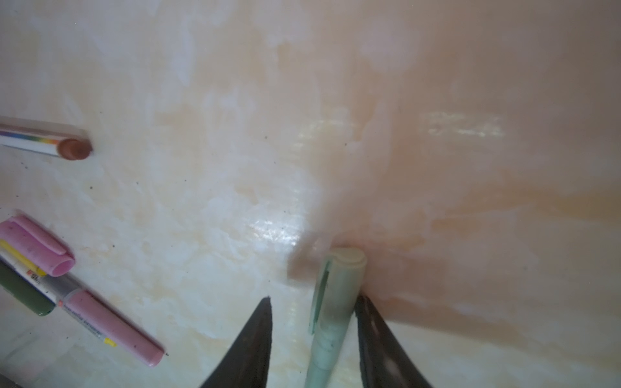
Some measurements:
The straight-line distance between the surface at x=212, y=122 and the sage pen at x=323, y=357 is 11.2 cm.
The surface at x=435, y=340 lies at roughly 9.2 cm from the camera.
The estimated depth of the sage pen at x=323, y=357 from the camera is 10.2 cm.
The actual distance between the surface at x=253, y=39 and the surface at x=152, y=361 is close to 20.9 cm.
The distance from the camera to the surface at x=502, y=359 comes out to 8.6 cm.
Out of the surface at x=561, y=210 and the surface at x=152, y=361, the one further from the camera is the surface at x=152, y=361.
Judging by eye, the surface at x=534, y=156 is 6.3 cm from the camera.
